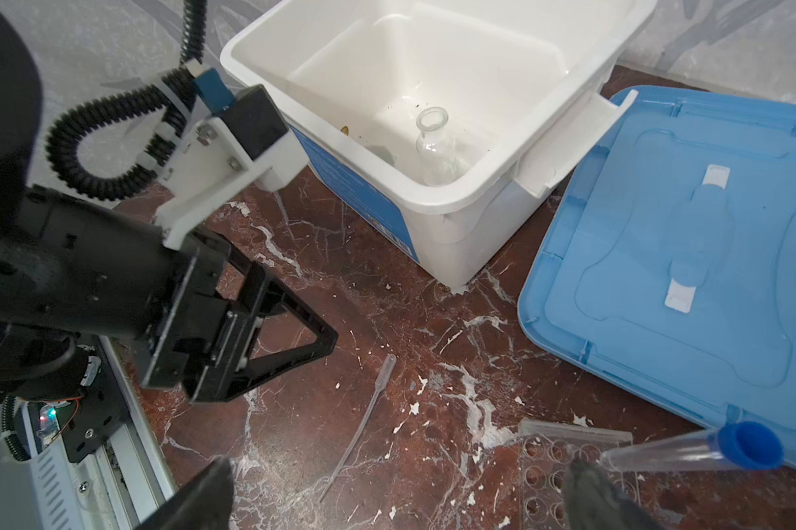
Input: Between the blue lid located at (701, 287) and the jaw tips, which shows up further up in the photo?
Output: the blue lid located at (701, 287)
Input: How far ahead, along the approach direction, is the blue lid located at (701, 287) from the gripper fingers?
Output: 20.0 cm
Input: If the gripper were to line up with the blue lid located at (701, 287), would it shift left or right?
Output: right
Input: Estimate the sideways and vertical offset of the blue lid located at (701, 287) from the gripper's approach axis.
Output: right: 28.0 cm; down: 4.8 cm
